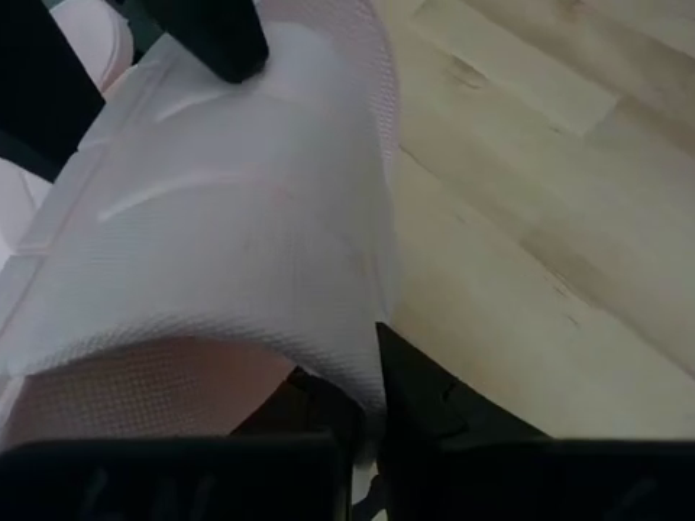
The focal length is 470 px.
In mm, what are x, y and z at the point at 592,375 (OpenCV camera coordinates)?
(171, 81, 338)

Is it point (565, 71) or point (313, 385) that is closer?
point (313, 385)

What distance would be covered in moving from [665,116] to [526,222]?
0.408ft

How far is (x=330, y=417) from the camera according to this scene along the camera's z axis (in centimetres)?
6.3

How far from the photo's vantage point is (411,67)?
428 mm

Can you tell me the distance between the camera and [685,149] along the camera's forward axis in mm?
354

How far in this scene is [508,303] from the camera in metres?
0.363

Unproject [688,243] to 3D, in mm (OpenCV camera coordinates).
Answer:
(236, -11, 340)

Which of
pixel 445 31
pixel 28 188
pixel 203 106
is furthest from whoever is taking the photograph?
pixel 445 31

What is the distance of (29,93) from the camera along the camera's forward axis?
11.2cm

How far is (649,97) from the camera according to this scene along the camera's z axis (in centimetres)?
36.8

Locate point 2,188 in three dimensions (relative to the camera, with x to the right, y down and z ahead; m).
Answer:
(-0.199, -0.041, 0.255)

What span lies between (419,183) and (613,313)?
174 mm

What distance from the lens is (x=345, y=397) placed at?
0.233 feet

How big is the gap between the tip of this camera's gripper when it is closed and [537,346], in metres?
0.280

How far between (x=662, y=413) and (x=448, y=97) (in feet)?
0.936

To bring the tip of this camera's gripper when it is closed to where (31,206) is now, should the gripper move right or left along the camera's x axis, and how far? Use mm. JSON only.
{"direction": "left", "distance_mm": 179}

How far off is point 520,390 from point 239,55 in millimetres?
322

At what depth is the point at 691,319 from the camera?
1.081 ft

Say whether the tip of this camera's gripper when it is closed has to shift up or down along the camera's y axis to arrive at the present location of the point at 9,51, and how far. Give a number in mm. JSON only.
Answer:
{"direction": "up", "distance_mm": 74}

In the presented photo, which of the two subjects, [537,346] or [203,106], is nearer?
[203,106]

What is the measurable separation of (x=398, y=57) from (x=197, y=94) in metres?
0.371

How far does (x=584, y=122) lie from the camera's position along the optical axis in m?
0.377

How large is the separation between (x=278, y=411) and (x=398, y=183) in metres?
0.359

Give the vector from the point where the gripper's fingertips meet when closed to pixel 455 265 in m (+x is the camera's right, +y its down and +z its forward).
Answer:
(0.083, -0.016, 0.270)

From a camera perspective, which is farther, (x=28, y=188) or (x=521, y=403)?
(x=521, y=403)

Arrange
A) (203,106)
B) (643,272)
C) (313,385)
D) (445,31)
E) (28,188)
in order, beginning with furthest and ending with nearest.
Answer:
(445,31), (643,272), (28,188), (203,106), (313,385)
